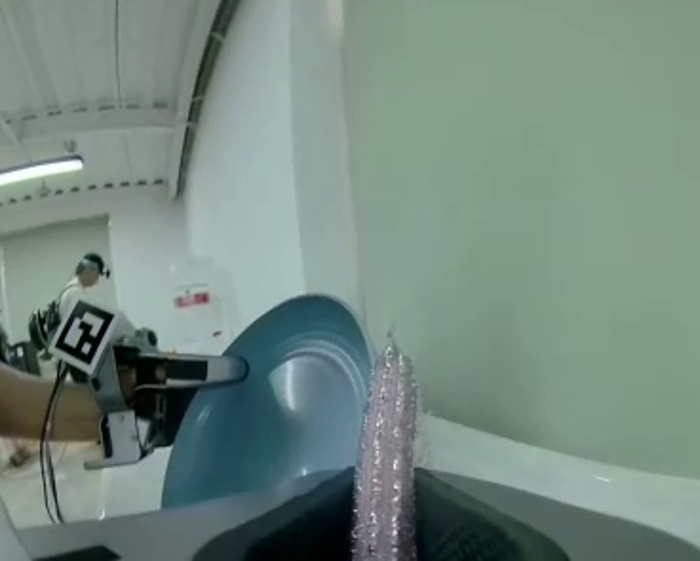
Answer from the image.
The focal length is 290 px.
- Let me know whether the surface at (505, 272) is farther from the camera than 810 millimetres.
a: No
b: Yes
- a: No
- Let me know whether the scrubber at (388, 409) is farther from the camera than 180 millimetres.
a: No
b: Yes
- a: No
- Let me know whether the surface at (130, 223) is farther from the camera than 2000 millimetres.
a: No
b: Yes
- b: Yes
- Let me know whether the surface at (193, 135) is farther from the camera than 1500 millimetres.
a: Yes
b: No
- a: Yes
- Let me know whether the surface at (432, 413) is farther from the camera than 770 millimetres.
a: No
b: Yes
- a: No
